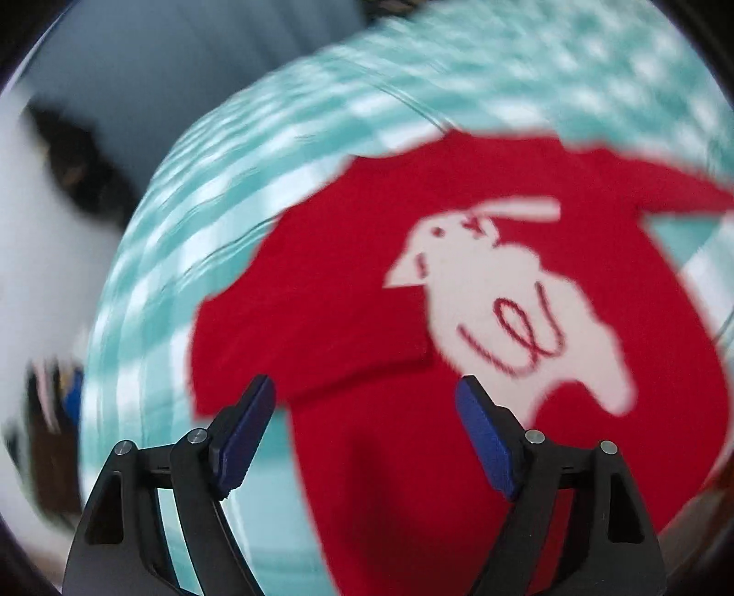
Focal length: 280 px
red sweater position in the image: (367, 284)
closest to lens, the surface at (356, 415) or the surface at (154, 397): The surface at (356, 415)
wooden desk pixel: Not in view
